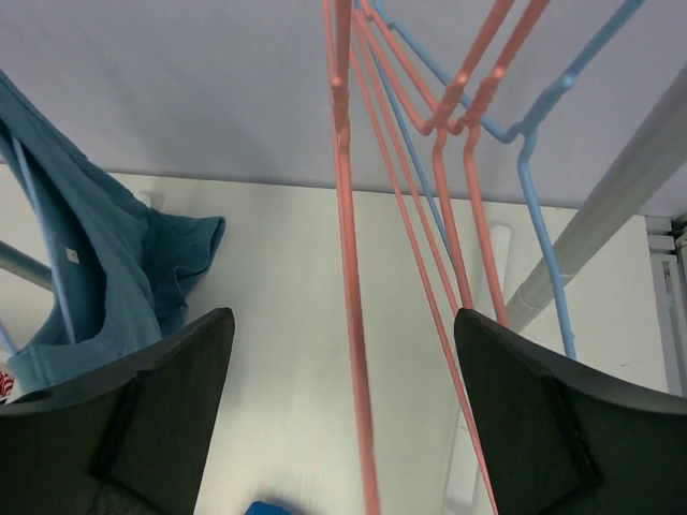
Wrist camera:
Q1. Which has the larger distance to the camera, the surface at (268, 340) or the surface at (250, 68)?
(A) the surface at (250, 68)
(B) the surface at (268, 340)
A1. (B)

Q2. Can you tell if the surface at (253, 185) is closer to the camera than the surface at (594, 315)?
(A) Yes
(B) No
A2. (B)

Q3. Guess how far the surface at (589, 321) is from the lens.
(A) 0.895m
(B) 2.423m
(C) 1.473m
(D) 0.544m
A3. (D)

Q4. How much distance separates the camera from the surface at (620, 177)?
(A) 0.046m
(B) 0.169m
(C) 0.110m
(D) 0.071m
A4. (B)

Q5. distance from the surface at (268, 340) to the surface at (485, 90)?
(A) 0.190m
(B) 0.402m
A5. (B)

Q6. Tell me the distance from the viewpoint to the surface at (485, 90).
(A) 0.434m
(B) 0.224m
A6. (A)

